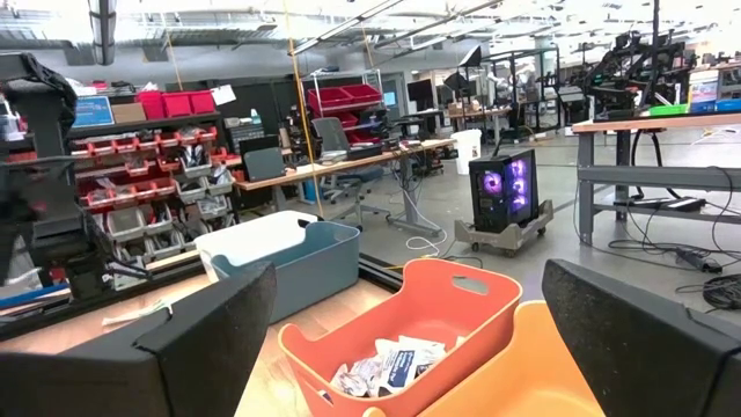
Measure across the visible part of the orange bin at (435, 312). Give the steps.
True span ≈ 22.0 cm
Edge pixels: (303, 394), (517, 284)
Apparent span = √((517 - 303)² + (394 - 284)²) = 241 px
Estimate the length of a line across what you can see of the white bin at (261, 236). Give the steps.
True span ≈ 21.3 cm
Edge pixels: (201, 261), (316, 217)
Apparent span = √((316 - 201)² + (261 - 217)²) = 123 px
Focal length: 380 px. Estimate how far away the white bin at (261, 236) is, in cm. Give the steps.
Distance = focal length × true span / apparent span = 380 × 21.3 / 123 = 65.8 cm
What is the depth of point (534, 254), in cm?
237.9
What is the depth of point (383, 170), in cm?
424.1
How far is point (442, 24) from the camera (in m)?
4.824
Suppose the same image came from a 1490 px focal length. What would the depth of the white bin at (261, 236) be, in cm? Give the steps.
Distance = focal length × true span / apparent span = 1490 × 21.3 / 123 = 258.0 cm
